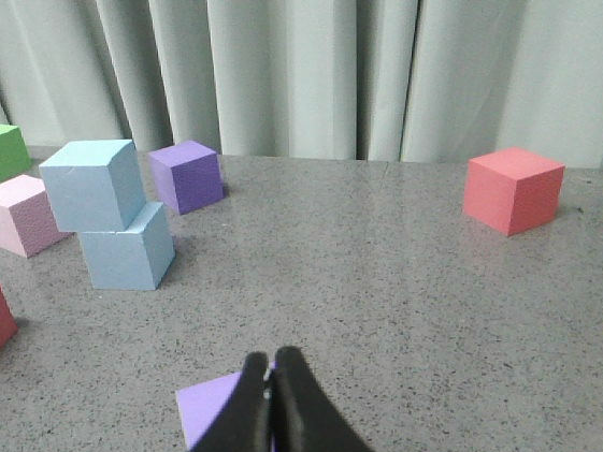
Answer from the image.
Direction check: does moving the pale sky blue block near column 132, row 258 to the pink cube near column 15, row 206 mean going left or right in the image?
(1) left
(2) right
(1)
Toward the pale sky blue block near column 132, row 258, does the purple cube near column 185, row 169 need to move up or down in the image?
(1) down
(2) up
(1)
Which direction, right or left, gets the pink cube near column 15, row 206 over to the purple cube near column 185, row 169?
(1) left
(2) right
(2)
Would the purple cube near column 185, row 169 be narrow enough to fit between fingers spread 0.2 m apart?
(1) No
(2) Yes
(2)
